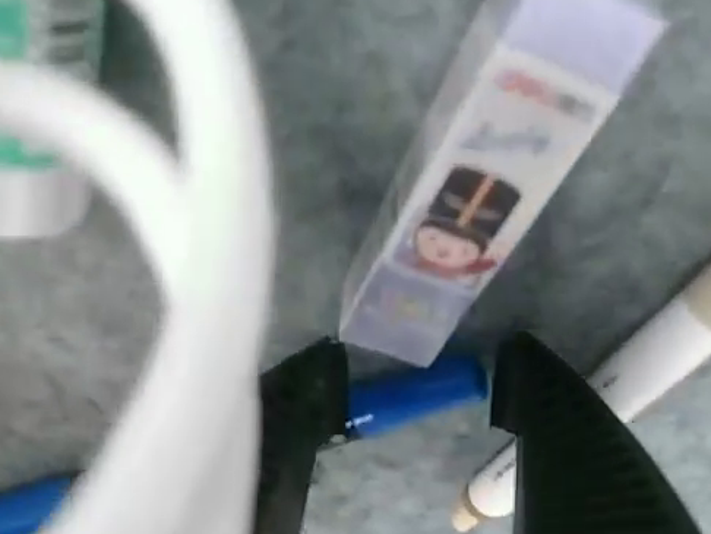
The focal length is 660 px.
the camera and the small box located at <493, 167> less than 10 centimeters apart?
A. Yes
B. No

A

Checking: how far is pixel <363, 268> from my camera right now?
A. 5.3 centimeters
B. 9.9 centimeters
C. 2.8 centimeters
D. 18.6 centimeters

B

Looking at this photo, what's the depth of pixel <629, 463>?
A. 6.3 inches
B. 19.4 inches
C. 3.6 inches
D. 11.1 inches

C

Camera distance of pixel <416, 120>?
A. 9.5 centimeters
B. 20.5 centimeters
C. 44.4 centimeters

A

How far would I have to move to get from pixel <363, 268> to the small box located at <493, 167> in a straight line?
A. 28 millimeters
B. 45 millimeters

A

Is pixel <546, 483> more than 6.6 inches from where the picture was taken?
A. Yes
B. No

B

